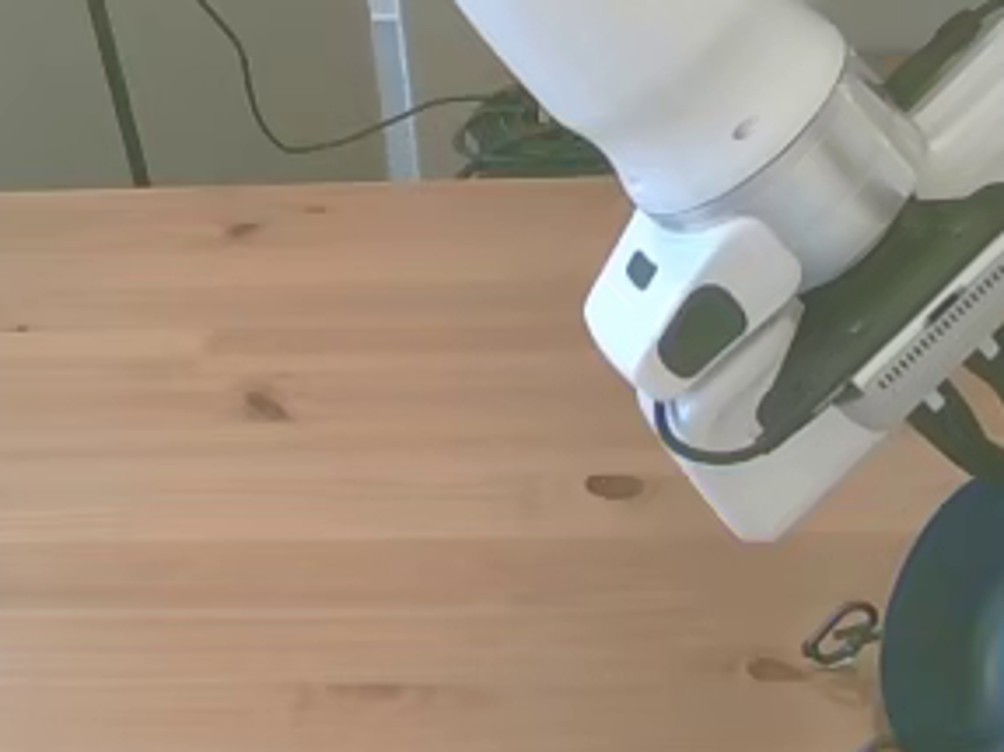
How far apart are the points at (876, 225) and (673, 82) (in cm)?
8.5
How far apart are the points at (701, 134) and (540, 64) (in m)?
0.05
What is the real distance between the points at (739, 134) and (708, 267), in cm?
4.6
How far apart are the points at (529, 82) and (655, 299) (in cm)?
8.5
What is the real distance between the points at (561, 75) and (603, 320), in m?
0.10
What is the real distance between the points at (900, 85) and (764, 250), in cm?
8.3
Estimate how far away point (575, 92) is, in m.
0.42
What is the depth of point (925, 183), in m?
0.47
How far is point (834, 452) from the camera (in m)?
0.50
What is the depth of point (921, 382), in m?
0.50
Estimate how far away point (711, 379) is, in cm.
46.4
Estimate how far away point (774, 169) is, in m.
0.43
